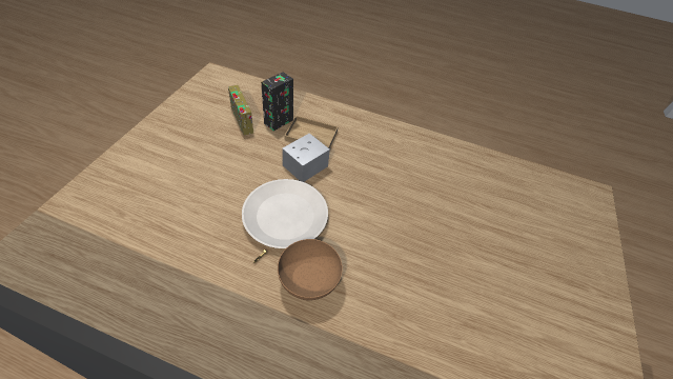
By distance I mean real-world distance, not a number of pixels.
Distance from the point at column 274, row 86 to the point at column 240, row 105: 0.120 metres
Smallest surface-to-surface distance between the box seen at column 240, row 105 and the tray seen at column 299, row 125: 0.093 metres
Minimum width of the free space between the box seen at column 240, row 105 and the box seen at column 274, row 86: 0.041 metres
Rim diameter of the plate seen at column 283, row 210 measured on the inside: 0.196 metres
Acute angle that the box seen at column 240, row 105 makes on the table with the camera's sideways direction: 65 deg
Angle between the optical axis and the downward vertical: 40 deg
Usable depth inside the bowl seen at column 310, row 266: 0.048 metres
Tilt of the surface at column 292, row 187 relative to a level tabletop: 29 deg
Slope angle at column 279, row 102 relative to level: 90 deg
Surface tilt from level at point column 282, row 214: 0 deg
